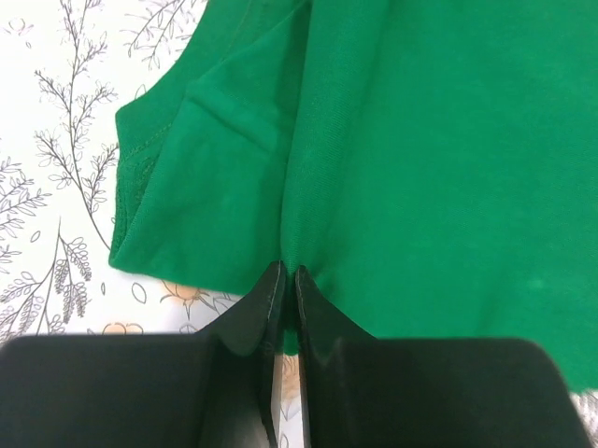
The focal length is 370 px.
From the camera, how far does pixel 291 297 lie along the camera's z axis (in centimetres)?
13.7

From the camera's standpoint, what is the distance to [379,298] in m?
0.159

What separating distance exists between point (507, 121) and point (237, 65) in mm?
120

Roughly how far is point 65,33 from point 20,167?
0.061 metres

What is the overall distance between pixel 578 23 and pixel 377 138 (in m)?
0.100

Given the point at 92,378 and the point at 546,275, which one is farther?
the point at 546,275

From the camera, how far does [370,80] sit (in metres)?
0.153

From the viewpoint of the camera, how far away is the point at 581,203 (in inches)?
6.32

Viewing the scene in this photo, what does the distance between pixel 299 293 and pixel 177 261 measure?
7.2 centimetres

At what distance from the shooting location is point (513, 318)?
0.159 metres

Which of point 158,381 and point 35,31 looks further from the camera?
point 35,31

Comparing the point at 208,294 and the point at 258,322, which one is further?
the point at 208,294

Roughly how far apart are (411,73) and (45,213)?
0.169m

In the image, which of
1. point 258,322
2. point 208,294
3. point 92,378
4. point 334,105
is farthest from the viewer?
point 208,294

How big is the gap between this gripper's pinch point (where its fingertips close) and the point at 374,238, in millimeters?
41

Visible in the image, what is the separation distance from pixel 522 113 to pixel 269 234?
12.4 centimetres

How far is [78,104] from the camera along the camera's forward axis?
15.6 cm

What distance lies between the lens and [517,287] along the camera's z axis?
6.26 inches

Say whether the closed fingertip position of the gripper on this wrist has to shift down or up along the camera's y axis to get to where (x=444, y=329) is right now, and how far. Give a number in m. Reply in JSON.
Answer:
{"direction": "down", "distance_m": 0.027}

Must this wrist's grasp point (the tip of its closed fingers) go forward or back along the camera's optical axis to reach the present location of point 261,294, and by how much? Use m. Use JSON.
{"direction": "back", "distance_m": 0.043}

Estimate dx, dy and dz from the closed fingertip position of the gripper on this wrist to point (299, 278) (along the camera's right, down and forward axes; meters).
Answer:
(0.004, -0.001, -0.027)

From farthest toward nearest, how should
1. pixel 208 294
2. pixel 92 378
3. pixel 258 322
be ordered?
pixel 208 294, pixel 258 322, pixel 92 378

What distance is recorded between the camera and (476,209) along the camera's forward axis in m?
0.161

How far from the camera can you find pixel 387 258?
0.159 meters

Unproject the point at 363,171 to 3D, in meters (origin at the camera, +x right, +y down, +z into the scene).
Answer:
(0.031, -0.024, 0.159)

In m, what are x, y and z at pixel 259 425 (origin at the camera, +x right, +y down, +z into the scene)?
(-0.007, 0.043, 0.080)

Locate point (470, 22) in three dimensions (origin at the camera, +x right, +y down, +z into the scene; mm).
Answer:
(77, -88, 156)
